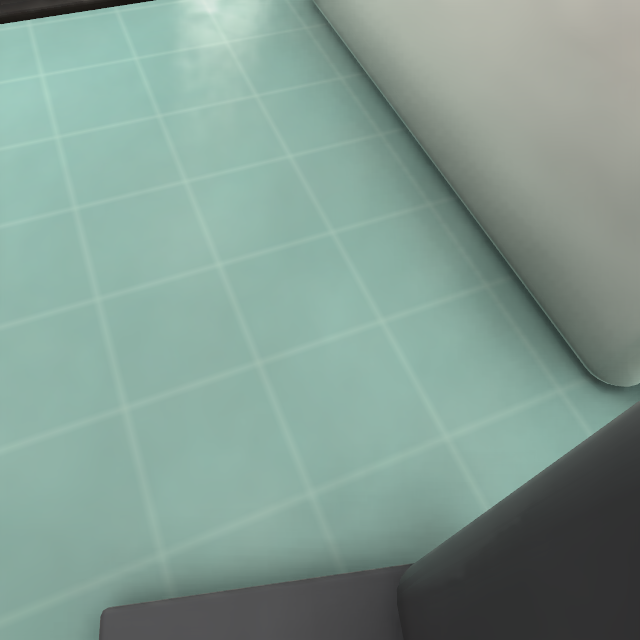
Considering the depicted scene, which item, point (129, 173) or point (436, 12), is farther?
point (129, 173)

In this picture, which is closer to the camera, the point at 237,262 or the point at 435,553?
the point at 435,553

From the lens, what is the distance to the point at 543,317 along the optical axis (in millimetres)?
217

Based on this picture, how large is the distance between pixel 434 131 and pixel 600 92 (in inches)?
3.74

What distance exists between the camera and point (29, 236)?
0.735 feet

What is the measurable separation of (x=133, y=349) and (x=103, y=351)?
0.011 m

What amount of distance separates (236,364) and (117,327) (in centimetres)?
4.8

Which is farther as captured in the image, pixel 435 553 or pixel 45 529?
pixel 45 529

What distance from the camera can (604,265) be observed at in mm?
177

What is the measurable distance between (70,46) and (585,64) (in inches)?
10.45

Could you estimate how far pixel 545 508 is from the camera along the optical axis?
64 mm

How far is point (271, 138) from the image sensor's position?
0.869 ft

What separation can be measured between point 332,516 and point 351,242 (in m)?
0.114

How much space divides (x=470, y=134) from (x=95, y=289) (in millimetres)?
164

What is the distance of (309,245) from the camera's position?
0.755ft

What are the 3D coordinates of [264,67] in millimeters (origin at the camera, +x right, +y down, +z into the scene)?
(-30, -139, 295)

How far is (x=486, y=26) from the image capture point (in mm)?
194

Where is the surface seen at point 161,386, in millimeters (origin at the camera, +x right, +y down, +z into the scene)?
(-57, 24, 192)

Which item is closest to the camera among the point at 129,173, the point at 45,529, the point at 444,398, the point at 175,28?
the point at 45,529

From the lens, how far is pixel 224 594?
0.484ft

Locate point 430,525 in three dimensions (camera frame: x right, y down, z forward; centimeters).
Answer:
(3.5, 6.6, 17.2)

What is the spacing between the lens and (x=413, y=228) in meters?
0.238

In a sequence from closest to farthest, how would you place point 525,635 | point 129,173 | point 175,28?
point 525,635 → point 129,173 → point 175,28
